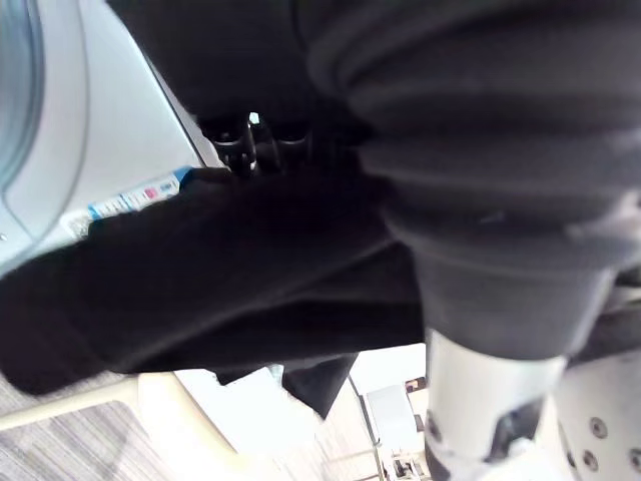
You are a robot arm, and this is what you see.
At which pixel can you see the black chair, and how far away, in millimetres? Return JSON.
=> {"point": null, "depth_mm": null}
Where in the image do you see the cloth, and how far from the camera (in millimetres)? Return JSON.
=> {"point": [231, 272], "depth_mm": 99}
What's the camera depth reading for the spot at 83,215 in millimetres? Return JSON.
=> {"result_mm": 236}
